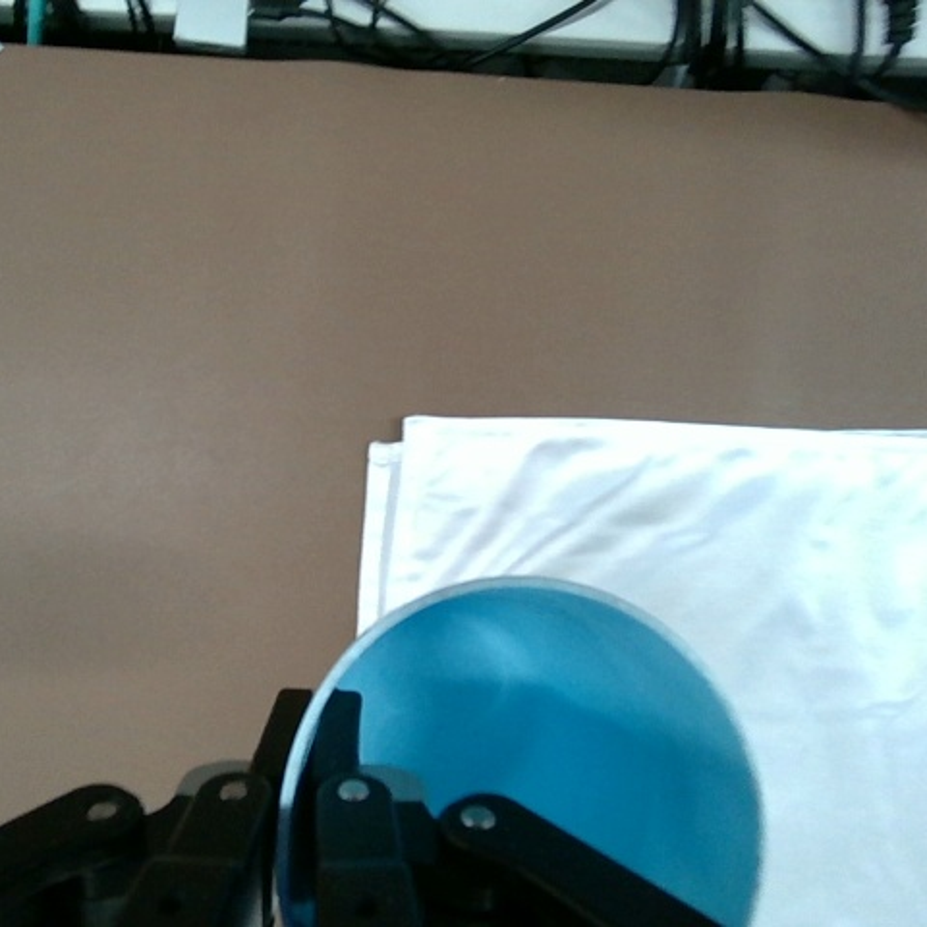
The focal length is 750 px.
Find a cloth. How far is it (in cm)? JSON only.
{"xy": [804, 555], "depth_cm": 40.8}
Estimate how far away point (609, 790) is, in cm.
16.7
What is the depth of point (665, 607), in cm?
40.5
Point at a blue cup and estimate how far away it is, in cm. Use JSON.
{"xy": [541, 694], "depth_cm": 18.2}
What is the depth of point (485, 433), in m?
0.40
